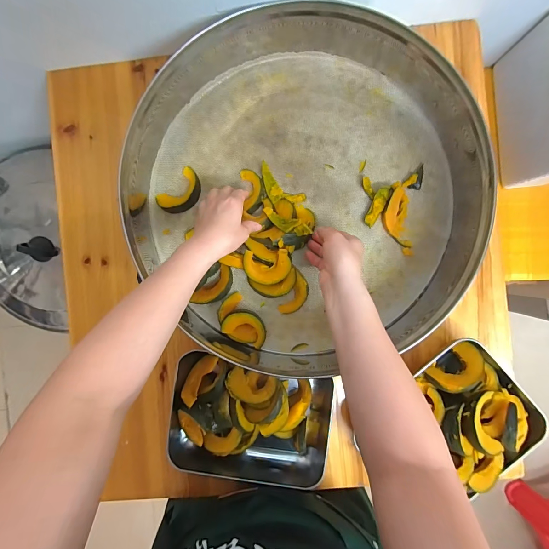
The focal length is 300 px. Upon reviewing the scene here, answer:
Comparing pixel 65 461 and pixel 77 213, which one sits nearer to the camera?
pixel 65 461

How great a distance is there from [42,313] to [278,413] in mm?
945

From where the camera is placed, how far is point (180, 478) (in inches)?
21.53

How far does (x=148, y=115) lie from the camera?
42.1 cm

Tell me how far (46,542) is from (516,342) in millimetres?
1775

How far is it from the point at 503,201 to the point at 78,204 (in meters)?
0.863

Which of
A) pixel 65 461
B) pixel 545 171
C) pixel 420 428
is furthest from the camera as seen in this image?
pixel 545 171

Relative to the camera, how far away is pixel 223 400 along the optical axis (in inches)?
19.61

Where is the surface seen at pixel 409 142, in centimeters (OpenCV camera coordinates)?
(22.4, -22.1, 49.6)

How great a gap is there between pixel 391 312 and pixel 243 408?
0.297 meters

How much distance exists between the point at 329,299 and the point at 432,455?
0.602 ft

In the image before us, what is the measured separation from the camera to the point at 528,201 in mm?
674

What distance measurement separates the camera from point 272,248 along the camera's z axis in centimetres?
50.2

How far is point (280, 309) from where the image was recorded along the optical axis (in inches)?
20.25

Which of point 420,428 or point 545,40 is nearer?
point 420,428

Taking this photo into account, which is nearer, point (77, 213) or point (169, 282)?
point (169, 282)

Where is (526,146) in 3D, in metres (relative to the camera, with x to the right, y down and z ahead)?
(0.497, -0.254, 0.594)

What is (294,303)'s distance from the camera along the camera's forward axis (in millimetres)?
508

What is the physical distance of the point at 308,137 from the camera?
500 millimetres

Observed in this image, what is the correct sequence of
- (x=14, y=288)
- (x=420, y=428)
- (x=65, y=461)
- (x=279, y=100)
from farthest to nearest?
(x=14, y=288)
(x=279, y=100)
(x=420, y=428)
(x=65, y=461)

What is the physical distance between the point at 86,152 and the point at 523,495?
1827mm

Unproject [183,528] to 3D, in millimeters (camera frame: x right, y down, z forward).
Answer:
(-130, 359, 441)

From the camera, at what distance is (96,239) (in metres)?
0.529
